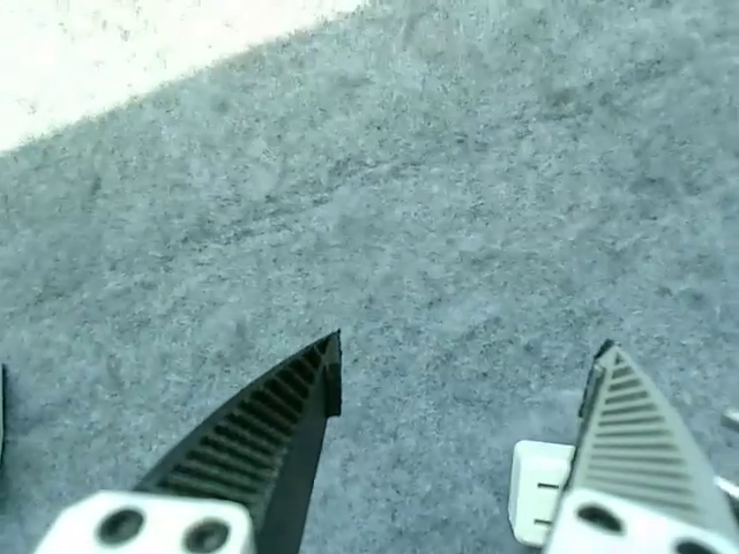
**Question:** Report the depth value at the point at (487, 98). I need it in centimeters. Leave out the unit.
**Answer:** 18.7

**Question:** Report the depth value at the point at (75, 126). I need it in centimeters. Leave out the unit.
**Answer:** 21.6

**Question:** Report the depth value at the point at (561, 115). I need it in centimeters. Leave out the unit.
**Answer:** 18.3

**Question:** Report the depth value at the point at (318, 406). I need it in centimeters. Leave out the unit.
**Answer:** 11.4

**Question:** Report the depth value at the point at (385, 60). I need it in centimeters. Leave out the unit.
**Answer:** 19.4

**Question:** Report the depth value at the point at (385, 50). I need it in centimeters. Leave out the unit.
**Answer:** 19.4

